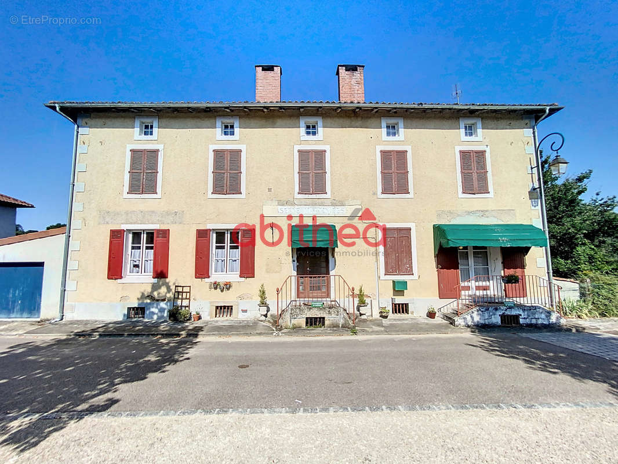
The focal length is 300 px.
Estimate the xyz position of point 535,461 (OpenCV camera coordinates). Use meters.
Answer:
(2.21, 2.23, 2.96)

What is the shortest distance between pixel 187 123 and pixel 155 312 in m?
6.87

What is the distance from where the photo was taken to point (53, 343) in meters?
7.87

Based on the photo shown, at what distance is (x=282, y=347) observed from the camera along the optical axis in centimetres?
735

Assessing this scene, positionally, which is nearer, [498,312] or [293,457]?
[293,457]

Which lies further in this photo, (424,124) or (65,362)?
(424,124)

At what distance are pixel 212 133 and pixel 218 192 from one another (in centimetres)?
228

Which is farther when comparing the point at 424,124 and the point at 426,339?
the point at 424,124

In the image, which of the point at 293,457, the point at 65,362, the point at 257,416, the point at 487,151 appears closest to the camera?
the point at 293,457

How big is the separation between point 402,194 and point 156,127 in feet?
30.8

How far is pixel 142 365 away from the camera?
6004 millimetres

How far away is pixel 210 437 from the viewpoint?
11.1 feet

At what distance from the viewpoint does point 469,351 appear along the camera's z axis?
22.5ft

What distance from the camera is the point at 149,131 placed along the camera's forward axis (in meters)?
11.3

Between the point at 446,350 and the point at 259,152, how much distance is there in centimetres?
864

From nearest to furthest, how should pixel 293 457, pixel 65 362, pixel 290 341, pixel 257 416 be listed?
pixel 293 457, pixel 257 416, pixel 65 362, pixel 290 341

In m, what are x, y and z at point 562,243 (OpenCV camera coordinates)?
(11.89, 0.53, 14.23)

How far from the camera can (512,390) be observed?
4.64 meters

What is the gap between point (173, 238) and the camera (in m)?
10.6

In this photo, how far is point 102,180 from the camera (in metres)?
11.0

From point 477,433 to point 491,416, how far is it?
1.80 ft

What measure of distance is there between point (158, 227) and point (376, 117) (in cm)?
893

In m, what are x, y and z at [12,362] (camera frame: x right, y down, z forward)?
(-6.01, 2.65, 6.15)
